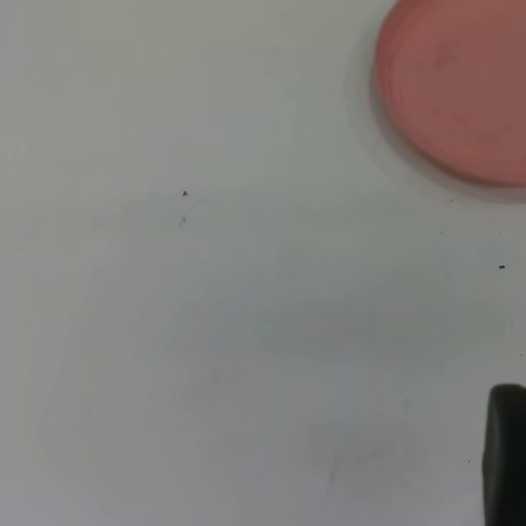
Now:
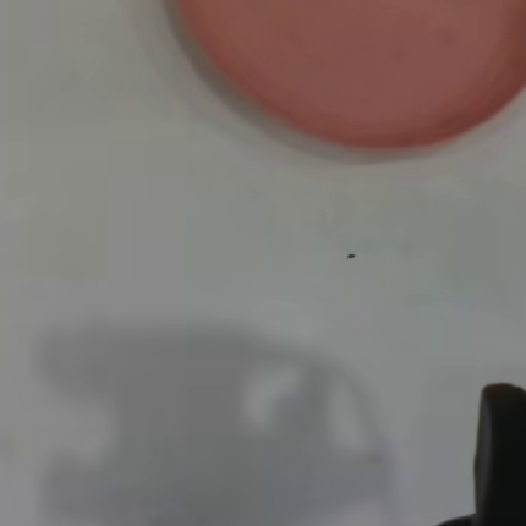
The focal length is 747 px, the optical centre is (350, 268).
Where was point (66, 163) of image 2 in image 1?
[280, 214]
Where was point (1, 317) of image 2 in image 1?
[233, 307]
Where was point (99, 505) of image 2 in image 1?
[290, 440]
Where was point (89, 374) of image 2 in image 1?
[287, 348]
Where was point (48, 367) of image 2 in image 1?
[260, 341]
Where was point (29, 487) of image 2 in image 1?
[243, 423]
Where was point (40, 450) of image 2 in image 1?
[252, 398]
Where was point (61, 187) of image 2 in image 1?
[276, 229]
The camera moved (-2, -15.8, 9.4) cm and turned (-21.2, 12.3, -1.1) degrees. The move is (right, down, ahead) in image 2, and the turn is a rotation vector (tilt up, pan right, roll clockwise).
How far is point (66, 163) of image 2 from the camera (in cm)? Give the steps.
Same point in image 1: (280, 214)
Lens distortion: small
Corrected for the turn = (280, 214) rotated by (21.2, -12.3, 1.1) degrees = (98, -100)
Parallax in y = -100 - 163 = -263 px
Pixels from centre = -100 - 268 = -368 px
Depth = (focal length * move down - pixels from centre * move ahead) / parallax = (747 * (-15.8) - (-368) * 9.4) / (-263) = (-11802.6 - (-3459.2)) / (-263) = -8343.4 / (-263) = 31.7 cm
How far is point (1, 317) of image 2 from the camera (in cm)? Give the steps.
Same point in image 1: (233, 307)
Lens distortion: small
Corrected for the turn = (233, 307) rotated by (21.2, -12.3, 1.1) degrees = (49, 10)
Parallax in y = 10 - 317 = -307 px
Pixels from centre = 10 - 268 = -258 px
Depth = (focal length * move down - pixels from centre * move ahead) / parallax = (747 * (-15.8) - (-258) * 9.4) / (-307) = (-11802.6 - (-2425.2)) / (-307) = -9377.4 / (-307) = 30.5 cm
